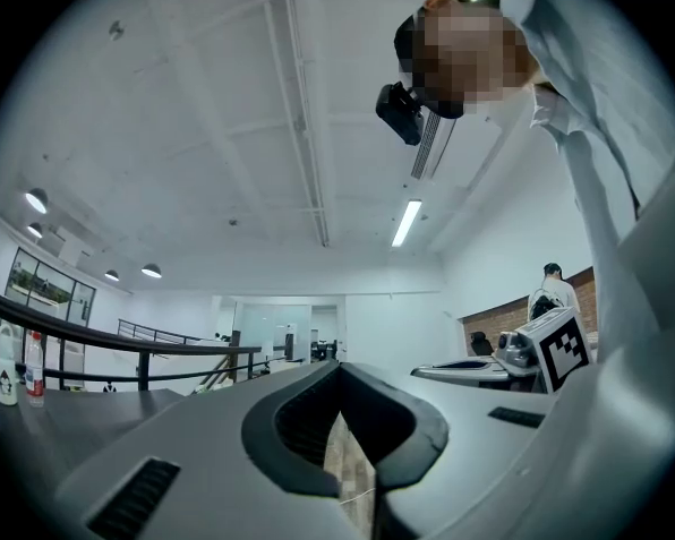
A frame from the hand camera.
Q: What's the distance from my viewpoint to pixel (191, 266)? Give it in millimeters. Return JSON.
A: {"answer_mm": 4080}
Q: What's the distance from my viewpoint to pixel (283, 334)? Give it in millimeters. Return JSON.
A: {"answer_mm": 5300}
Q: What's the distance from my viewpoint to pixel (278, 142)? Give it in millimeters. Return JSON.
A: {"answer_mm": 2065}
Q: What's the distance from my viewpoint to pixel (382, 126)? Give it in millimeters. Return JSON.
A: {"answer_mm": 1770}
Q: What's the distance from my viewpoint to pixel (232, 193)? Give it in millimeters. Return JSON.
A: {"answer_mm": 2875}
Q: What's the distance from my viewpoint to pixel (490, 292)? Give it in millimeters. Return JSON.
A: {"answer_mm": 2400}
